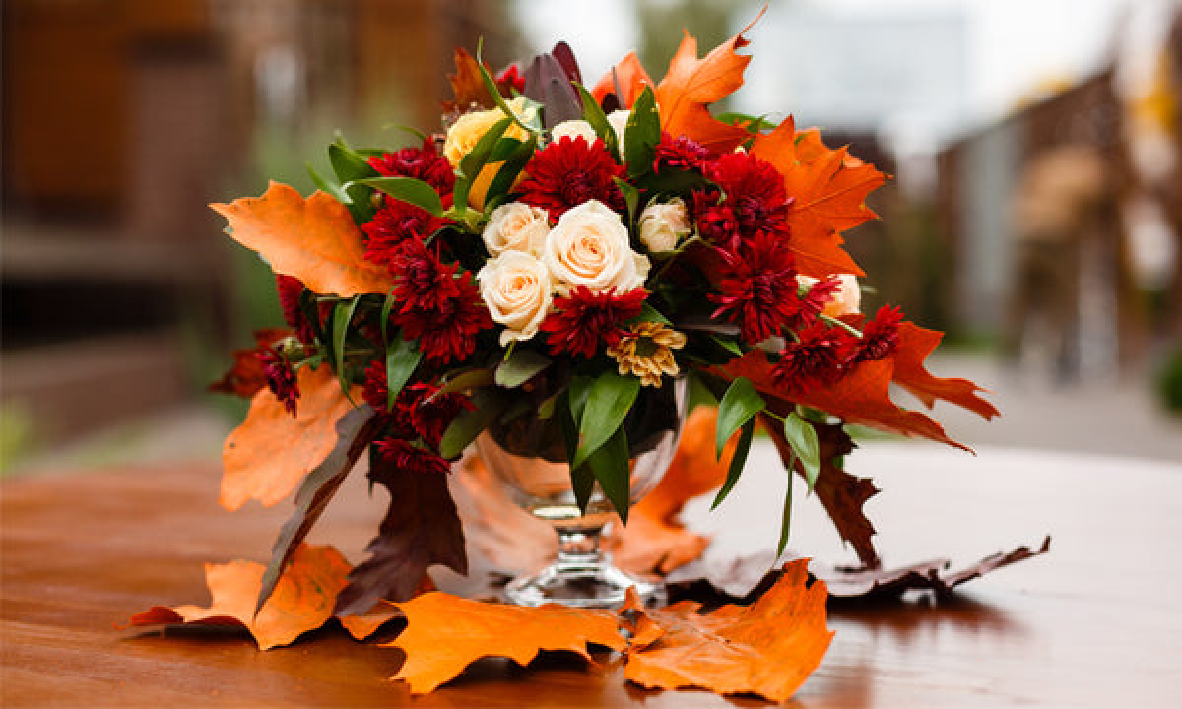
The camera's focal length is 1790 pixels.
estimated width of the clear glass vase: 120 mm.
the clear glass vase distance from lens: 954 mm.
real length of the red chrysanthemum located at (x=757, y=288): 53 mm.
